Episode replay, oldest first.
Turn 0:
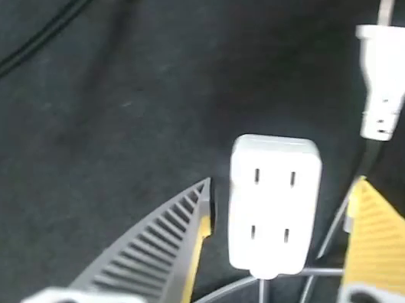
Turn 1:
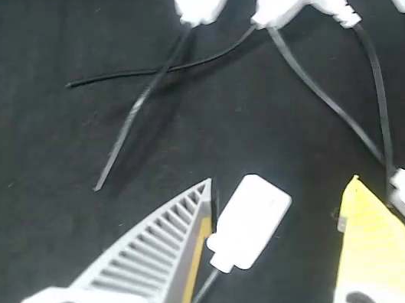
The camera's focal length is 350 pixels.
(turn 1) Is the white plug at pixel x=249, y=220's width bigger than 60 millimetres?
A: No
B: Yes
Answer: A
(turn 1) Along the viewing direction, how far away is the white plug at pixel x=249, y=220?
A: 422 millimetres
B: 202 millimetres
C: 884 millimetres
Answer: B
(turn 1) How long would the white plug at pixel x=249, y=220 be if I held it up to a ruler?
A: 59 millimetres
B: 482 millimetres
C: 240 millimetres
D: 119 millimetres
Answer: A
